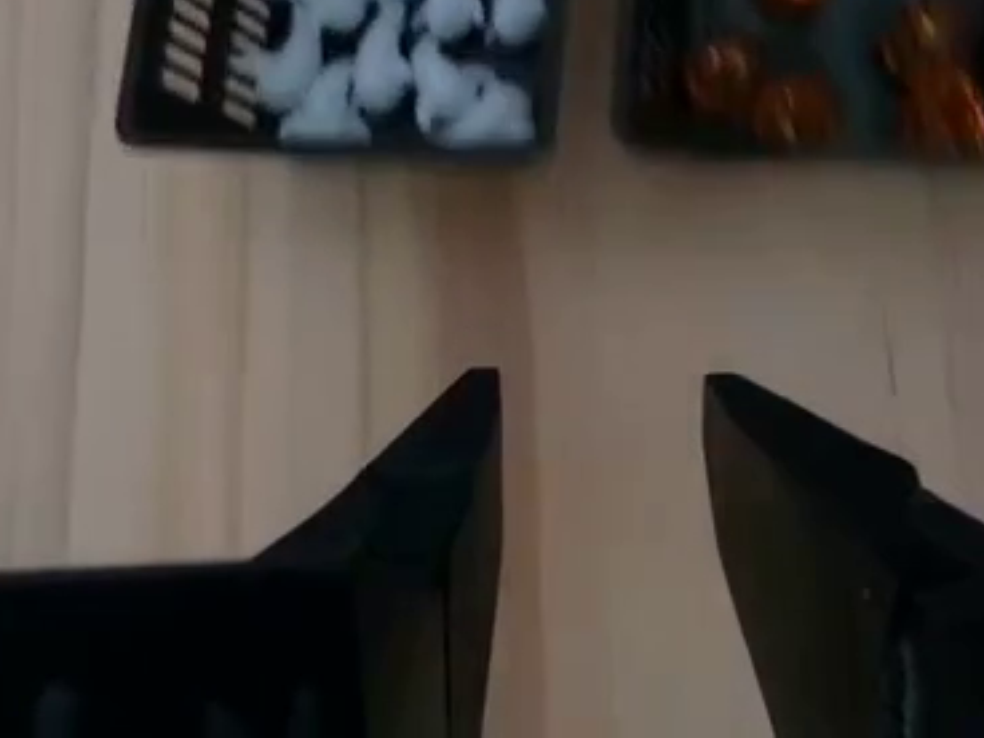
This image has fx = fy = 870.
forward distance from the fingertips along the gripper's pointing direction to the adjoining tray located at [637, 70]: 4.3 inches.
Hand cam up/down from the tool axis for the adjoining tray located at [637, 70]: Up.
